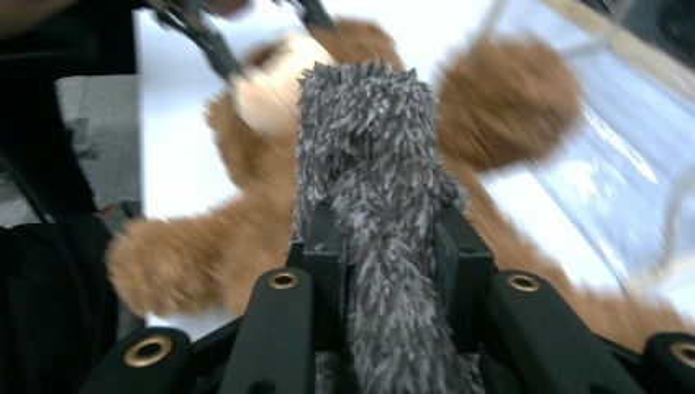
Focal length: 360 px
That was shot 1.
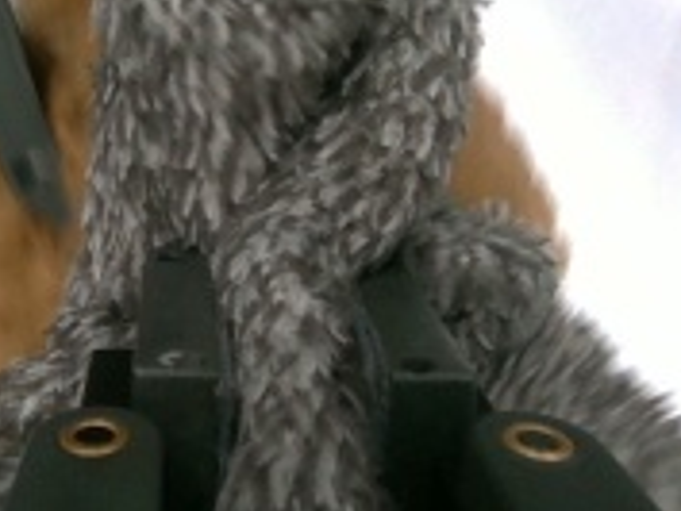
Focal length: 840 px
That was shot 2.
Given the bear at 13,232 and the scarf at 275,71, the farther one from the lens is the bear.
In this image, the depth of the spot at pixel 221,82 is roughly 4 in.
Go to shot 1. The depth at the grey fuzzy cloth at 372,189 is 4 in.
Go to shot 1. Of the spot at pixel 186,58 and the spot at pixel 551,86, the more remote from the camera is the spot at pixel 186,58.
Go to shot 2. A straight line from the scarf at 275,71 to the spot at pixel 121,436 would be 2 in long.
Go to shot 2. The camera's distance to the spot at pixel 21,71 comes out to 5 in.
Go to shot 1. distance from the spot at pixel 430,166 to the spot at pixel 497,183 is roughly 9 in
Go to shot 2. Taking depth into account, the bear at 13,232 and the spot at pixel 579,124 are 8 in apart.
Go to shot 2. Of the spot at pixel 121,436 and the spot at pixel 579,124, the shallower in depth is the spot at pixel 121,436.
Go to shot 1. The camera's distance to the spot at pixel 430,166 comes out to 4 in.
